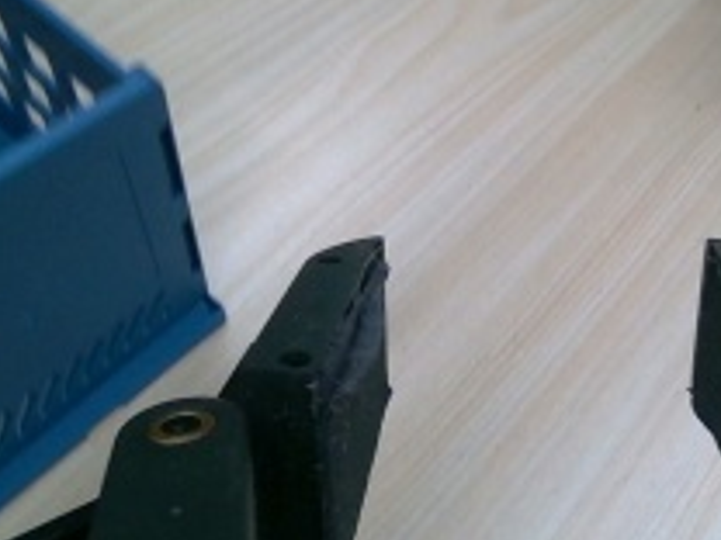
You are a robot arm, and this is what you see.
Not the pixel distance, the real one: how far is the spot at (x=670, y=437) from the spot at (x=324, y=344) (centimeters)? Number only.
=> 17.7
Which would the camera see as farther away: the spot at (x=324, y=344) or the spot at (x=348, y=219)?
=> spot at (x=348, y=219)
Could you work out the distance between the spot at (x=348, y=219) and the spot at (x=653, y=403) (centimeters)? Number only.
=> 11.6
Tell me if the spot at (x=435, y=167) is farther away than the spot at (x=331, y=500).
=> yes
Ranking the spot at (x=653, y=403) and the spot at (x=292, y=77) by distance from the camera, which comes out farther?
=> spot at (x=292, y=77)
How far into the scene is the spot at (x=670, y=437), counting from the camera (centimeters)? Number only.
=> 22.1
